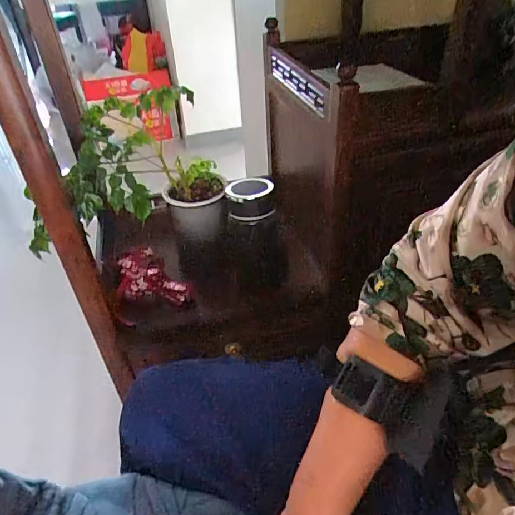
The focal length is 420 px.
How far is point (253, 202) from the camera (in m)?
0.656
